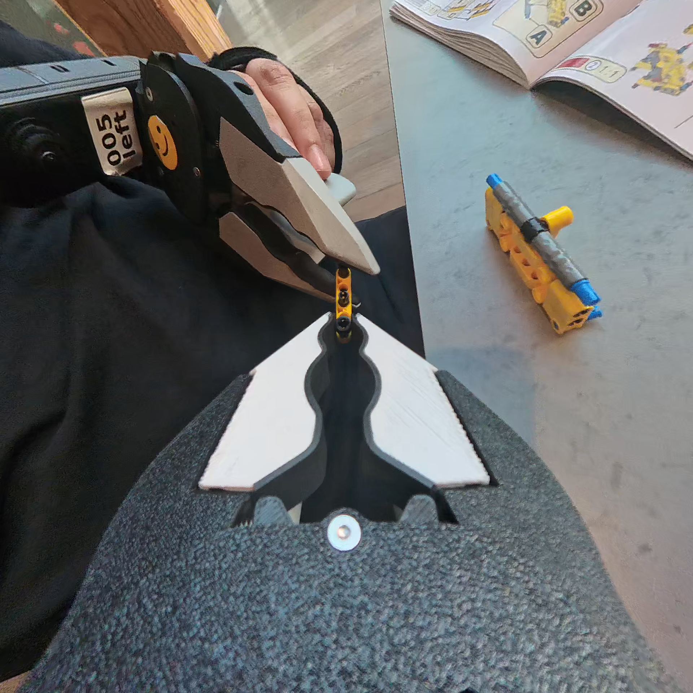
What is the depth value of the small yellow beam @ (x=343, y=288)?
153 mm, roughly.

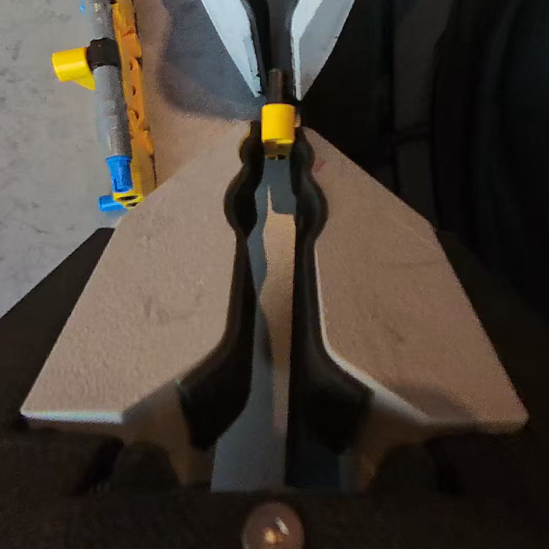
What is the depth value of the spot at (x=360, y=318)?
80 mm, roughly.

